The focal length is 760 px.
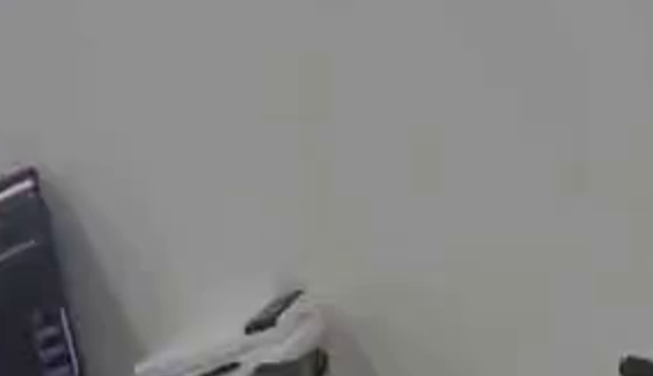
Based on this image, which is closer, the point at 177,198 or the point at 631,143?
the point at 631,143

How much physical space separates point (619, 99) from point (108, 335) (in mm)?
601

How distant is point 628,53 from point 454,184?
0.198m

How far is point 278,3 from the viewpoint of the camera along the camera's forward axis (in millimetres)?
735

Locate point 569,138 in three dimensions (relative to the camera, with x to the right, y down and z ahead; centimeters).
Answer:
(21.9, -4.4, 65.7)

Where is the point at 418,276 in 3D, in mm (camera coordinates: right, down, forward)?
(92, 87, 741)

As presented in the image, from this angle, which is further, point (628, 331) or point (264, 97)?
point (264, 97)

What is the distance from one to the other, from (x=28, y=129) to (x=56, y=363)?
250mm

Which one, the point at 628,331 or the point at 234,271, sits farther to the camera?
the point at 234,271

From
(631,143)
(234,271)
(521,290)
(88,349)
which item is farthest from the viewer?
(88,349)

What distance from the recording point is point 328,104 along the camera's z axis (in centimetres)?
73.8

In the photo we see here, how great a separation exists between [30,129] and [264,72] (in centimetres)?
28.2

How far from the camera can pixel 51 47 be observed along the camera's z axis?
83.8 centimetres

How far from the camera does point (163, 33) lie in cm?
78.7

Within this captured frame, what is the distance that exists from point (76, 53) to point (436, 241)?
42.3 cm

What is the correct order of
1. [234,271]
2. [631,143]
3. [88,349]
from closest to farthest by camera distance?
[631,143] → [234,271] → [88,349]

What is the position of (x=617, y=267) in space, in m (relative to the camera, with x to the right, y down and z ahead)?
(0.268, 0.073, 0.666)

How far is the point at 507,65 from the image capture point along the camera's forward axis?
2.180 feet

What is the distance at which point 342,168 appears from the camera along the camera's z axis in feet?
2.450

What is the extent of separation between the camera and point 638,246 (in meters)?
0.655

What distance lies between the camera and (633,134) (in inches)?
24.99

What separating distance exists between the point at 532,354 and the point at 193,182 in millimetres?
385

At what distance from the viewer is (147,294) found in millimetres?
855
